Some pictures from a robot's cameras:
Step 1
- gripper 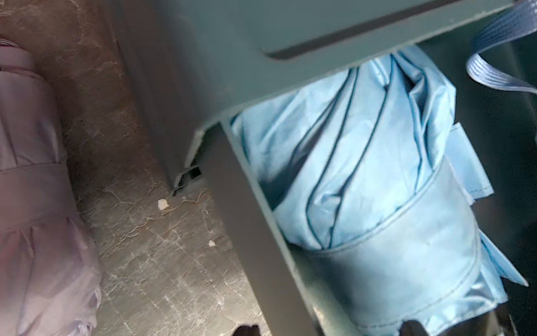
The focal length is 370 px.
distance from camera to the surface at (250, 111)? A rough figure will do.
Approximately 100 mm
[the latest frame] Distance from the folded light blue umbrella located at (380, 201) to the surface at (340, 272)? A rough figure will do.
Approximately 24 mm
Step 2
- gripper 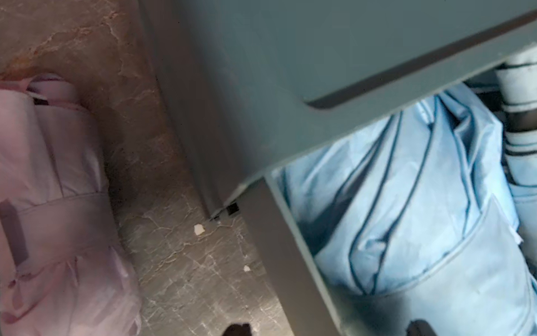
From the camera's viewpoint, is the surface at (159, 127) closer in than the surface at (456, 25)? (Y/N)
N
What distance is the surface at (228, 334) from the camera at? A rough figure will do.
Approximately 96 mm
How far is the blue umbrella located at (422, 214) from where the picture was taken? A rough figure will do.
Approximately 91 mm
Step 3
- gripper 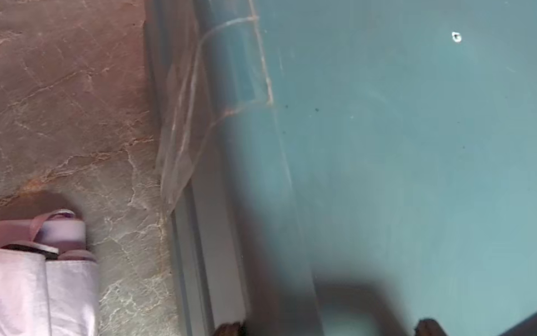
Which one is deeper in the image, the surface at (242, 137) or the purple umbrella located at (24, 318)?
The purple umbrella located at (24, 318)
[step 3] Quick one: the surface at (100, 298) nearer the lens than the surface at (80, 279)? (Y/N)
N
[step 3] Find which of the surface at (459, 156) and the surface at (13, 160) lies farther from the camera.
The surface at (13, 160)
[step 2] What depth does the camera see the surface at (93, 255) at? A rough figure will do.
Approximately 227 mm
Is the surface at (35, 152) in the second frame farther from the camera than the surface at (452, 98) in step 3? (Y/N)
Y
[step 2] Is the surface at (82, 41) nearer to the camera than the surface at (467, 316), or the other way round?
The surface at (467, 316)
